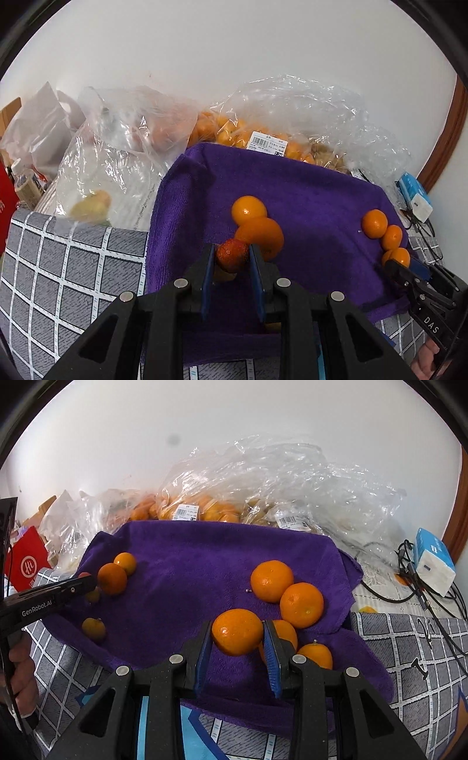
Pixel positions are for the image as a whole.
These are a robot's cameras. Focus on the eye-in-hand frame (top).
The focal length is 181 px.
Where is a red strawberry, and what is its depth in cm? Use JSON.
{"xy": [232, 254], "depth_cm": 10.7}
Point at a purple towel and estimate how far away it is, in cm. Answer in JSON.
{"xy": [307, 190], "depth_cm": 23.5}
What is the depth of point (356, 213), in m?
0.228
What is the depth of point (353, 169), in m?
0.260
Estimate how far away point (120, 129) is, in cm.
18.3
